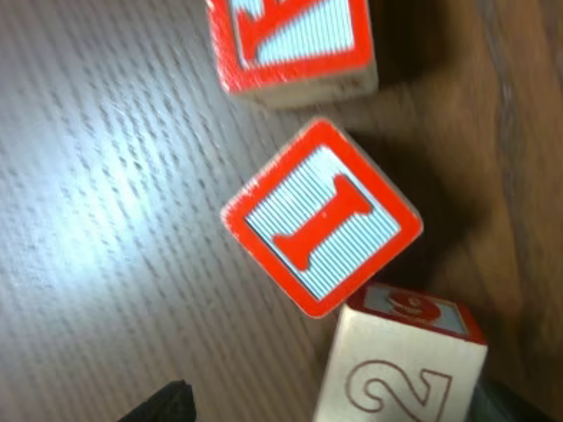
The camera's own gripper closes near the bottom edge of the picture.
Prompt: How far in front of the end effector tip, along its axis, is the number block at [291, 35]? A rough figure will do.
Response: 2 cm

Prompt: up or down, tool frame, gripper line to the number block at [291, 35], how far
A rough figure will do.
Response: up: 7 cm

